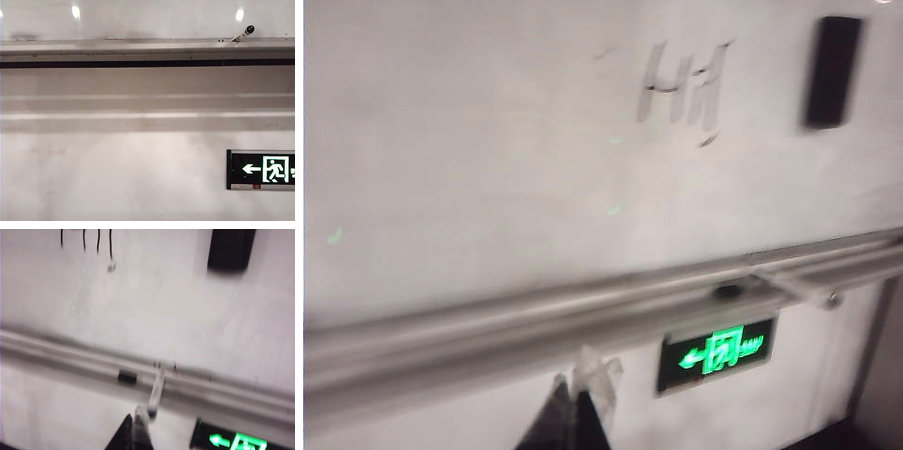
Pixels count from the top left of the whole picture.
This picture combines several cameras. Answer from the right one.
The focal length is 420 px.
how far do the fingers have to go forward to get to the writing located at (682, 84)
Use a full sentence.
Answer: Measured along the approach axis, the fingertips are short of the writing located at (682, 84) by 38.0 cm.
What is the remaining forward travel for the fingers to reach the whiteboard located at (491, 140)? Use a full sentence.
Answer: The axial distance from the jaws to the whiteboard located at (491, 140) is 28.1 cm.
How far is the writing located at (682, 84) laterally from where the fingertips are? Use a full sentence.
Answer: Seen from the wrist camera, the writing located at (682, 84) is offset from the fingertips by 7.8 cm to the right.
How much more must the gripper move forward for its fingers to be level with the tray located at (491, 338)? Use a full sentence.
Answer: The remaining forward travel before the fingers are even with the tray located at (491, 338) is 24.3 cm.
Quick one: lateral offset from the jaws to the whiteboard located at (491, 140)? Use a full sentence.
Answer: In the left-right direction, the whiteboard located at (491, 140) is displaced from the claw by 9.4 cm to the left.
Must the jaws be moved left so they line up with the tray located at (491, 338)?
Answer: yes
